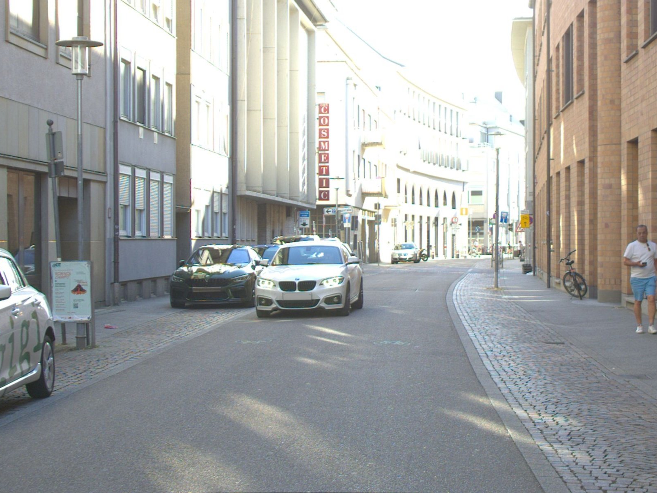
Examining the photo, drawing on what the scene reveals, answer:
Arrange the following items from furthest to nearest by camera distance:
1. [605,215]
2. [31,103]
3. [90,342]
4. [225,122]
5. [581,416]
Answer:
[225,122] → [605,215] → [31,103] → [90,342] → [581,416]

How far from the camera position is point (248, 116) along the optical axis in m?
47.6

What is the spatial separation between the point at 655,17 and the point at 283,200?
3293 centimetres

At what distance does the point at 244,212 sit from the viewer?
47.4 m

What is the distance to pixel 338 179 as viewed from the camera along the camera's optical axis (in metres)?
68.4

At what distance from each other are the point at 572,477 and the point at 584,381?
6.21m

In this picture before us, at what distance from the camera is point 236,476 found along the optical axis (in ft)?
28.2

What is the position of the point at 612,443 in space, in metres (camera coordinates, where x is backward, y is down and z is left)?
(-10.49, 1.45, -2.11)

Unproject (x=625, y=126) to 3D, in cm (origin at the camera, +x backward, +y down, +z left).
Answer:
(-3172, -267, -668)

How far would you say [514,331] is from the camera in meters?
22.5

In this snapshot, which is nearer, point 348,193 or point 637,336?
point 637,336

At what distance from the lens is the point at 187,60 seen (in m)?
37.8

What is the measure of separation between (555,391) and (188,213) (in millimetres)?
27067

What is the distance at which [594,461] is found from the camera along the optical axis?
966 cm

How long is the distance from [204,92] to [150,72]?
23.4 ft

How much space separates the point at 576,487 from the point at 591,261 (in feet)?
93.8

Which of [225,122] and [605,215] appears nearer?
[605,215]

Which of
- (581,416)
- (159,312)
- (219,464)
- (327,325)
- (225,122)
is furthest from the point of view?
(225,122)

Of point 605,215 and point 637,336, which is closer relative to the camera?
point 637,336

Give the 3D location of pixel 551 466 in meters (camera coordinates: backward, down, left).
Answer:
(-9.30, 1.44, -1.47)

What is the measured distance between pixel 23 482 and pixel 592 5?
1173 inches

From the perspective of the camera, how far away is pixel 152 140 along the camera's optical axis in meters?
33.8

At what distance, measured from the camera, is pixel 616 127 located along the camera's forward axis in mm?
31912
